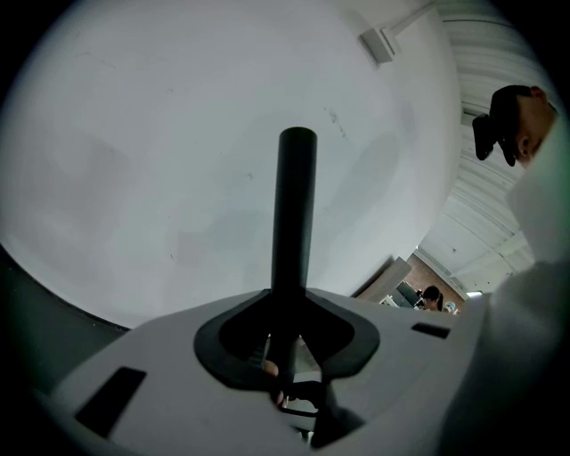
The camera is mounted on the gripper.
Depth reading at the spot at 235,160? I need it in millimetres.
roughly 199 mm
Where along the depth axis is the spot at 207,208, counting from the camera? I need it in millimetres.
roughly 223 mm
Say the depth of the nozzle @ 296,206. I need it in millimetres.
roughly 84 mm
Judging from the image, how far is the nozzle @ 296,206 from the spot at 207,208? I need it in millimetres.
roughly 203 mm
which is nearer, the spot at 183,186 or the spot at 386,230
the spot at 183,186
